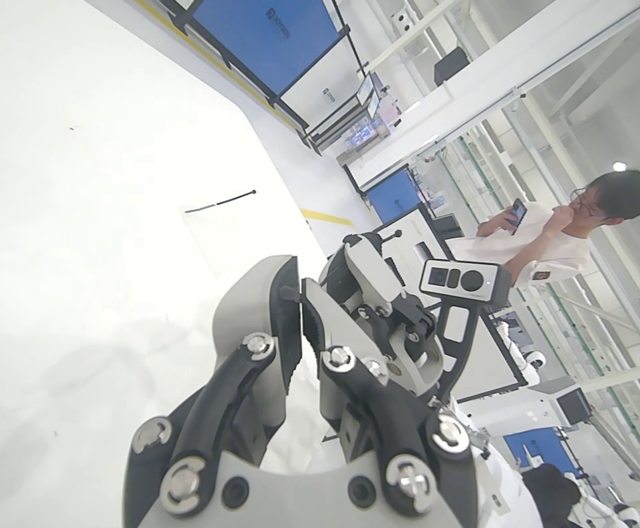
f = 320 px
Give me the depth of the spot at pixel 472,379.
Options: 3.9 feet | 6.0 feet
3.9 feet
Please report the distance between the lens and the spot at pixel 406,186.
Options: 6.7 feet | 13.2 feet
13.2 feet
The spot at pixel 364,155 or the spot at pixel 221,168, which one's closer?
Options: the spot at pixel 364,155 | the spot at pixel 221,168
the spot at pixel 221,168
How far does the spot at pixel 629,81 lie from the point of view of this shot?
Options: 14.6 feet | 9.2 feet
9.2 feet
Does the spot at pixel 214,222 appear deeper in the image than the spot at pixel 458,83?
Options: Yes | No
No
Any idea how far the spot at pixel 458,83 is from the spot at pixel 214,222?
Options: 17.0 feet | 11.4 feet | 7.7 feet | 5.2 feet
11.4 feet
